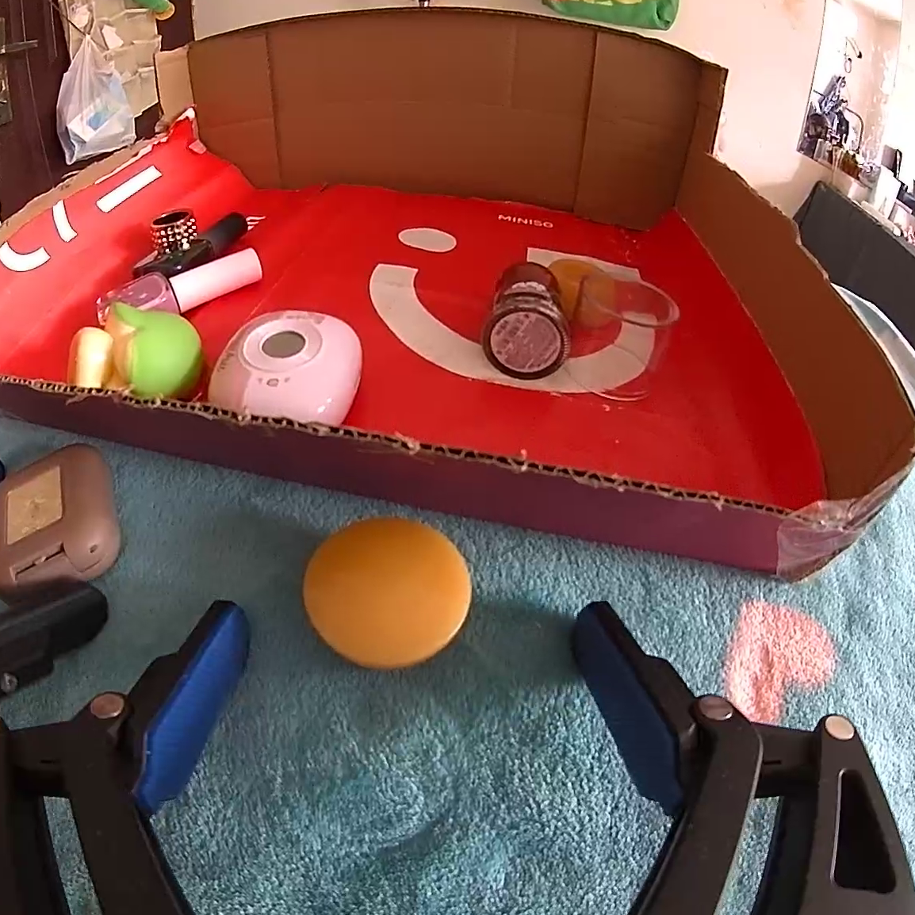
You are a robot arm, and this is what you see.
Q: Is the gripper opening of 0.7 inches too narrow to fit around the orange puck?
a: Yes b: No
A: a
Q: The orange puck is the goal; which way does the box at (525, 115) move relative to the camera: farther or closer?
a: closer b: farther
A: a
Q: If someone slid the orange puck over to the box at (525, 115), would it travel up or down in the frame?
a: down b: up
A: b
